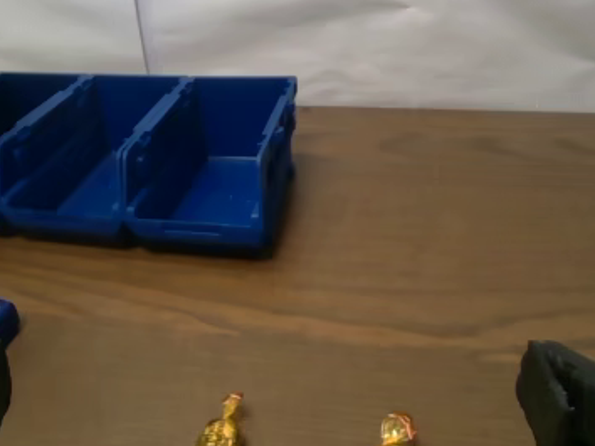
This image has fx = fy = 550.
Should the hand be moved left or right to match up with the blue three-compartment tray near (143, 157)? Left.
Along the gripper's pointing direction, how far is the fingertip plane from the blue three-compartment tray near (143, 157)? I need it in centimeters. 27.6 cm.
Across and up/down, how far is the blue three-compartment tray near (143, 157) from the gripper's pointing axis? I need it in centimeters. 9.5 cm to the left, then 10.2 cm down.
